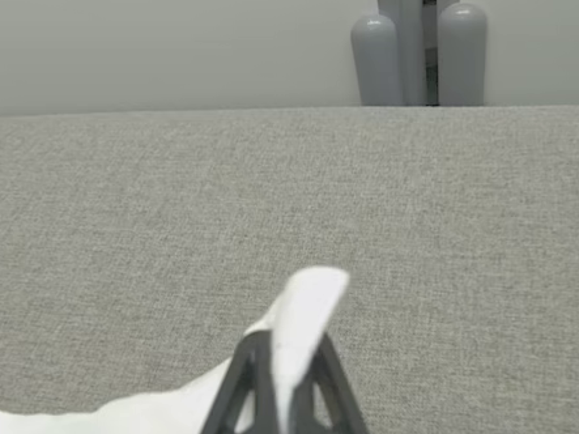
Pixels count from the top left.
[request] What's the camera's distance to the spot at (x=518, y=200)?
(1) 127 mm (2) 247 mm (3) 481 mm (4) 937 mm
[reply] (2) 247 mm
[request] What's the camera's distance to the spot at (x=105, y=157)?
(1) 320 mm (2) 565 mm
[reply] (1) 320 mm
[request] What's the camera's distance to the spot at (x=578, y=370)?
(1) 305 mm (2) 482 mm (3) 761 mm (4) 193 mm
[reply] (4) 193 mm
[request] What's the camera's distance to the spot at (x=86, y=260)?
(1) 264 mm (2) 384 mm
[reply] (1) 264 mm
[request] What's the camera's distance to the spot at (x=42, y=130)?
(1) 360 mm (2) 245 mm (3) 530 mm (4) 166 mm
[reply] (1) 360 mm
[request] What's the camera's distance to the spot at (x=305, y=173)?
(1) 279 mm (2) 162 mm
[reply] (1) 279 mm
